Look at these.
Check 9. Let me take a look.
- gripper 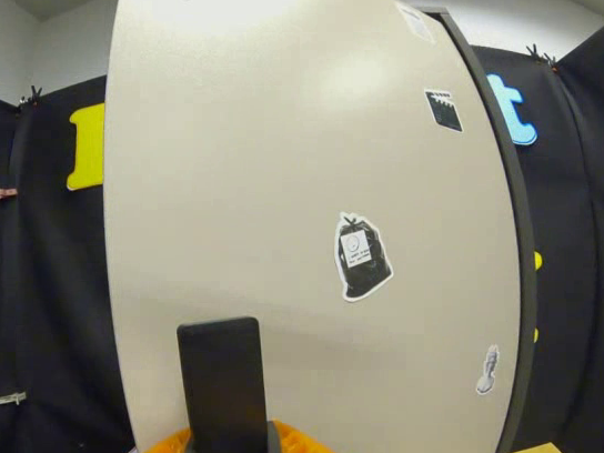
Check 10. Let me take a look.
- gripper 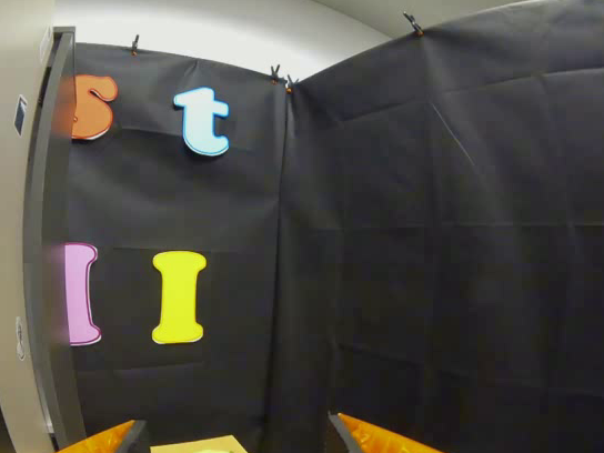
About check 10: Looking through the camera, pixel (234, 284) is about 99.4 cm away.
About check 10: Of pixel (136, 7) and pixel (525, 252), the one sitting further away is pixel (136, 7).
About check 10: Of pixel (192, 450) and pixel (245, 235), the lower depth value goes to pixel (192, 450).
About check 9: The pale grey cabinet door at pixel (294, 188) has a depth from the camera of 16.7 cm.
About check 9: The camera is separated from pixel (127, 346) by 11.6 cm.
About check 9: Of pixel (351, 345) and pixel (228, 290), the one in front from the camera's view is pixel (228, 290).
